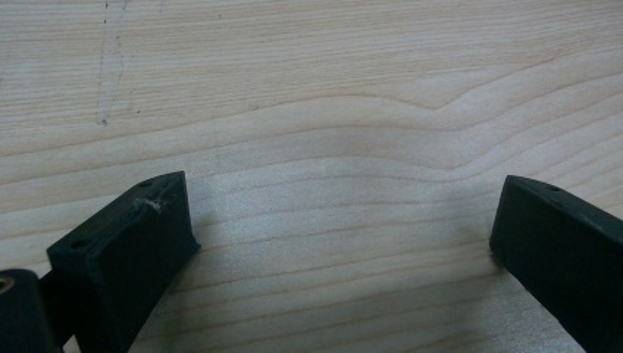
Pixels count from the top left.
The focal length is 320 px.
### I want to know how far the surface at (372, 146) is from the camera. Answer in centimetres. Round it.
About 11 cm.

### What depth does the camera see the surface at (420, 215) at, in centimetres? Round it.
Roughly 10 cm.

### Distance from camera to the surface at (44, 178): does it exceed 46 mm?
Yep

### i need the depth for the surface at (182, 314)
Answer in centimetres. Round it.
The camera is 9 cm from the surface at (182, 314).

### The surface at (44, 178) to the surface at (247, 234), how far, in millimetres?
Estimated: 73 mm.

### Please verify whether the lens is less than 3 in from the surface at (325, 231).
Nope

